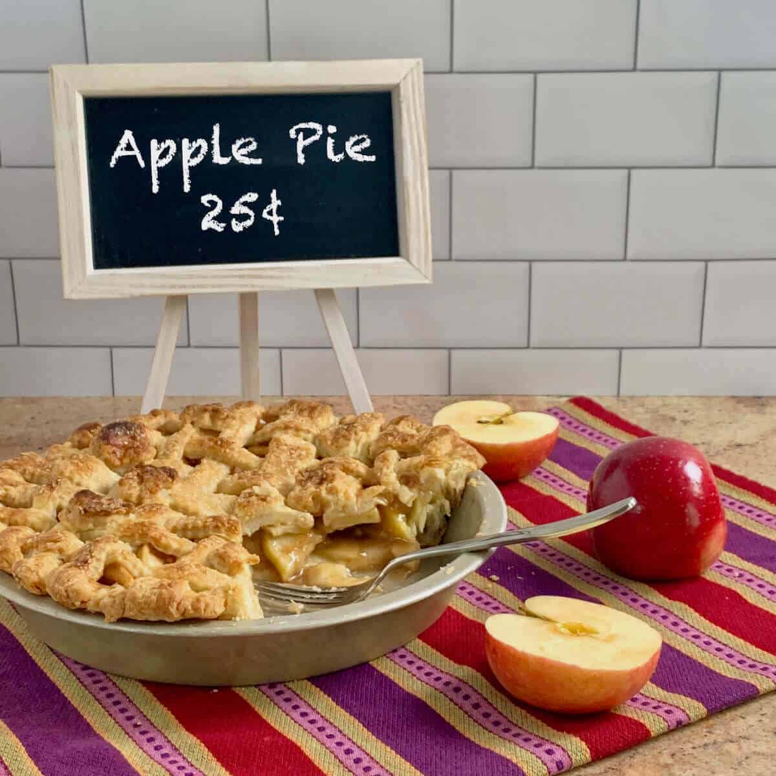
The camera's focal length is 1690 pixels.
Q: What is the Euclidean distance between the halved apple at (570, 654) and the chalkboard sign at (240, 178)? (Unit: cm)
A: Around 36.7 centimeters.
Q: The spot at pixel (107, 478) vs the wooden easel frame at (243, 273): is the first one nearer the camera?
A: Yes.
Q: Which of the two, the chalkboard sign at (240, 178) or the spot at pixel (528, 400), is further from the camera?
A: The spot at pixel (528, 400).
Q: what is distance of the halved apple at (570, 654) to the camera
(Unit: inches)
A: Around 29.9 inches.
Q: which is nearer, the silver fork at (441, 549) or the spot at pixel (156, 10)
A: The silver fork at (441, 549).
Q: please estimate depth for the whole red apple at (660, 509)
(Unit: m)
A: Around 0.873 meters.
